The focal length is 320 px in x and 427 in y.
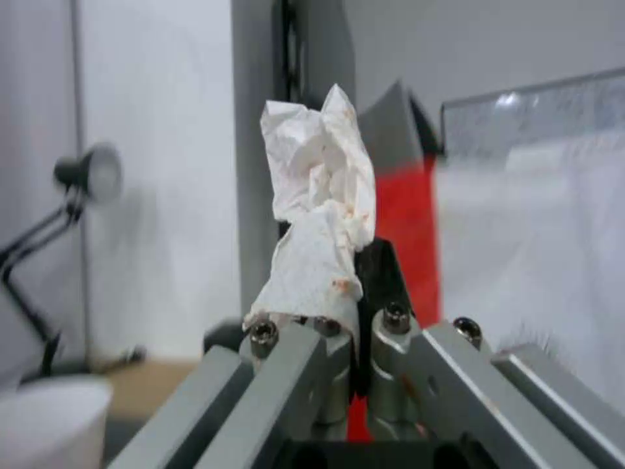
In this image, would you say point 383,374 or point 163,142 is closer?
point 383,374

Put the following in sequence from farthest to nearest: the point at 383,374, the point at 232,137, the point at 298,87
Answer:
the point at 298,87, the point at 232,137, the point at 383,374

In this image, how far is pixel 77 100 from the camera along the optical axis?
0.850 m

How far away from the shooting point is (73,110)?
0.841m

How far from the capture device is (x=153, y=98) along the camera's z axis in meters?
0.777

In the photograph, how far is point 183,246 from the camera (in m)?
0.771

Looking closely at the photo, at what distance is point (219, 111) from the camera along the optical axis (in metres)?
0.721

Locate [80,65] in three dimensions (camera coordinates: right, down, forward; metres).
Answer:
(-0.630, -0.345, 0.849)

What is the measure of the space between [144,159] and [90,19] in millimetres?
332

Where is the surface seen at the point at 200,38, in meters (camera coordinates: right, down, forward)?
(-0.261, -0.340, 0.727)

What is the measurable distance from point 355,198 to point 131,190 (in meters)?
0.847

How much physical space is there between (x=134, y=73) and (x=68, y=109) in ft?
0.704

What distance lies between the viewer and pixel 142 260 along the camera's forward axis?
31.97 inches

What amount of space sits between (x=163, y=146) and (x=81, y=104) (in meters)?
0.289

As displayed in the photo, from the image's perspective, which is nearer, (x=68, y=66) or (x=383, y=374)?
(x=383, y=374)

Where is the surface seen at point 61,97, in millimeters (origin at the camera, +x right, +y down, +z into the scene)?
(-674, -277, 841)

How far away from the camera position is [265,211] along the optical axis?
825 millimetres

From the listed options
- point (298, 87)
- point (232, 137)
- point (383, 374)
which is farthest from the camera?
point (298, 87)

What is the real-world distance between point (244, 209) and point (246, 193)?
29 millimetres

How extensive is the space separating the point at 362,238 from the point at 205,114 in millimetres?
702

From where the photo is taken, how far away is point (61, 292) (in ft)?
2.748

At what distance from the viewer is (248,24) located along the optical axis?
75.7 cm
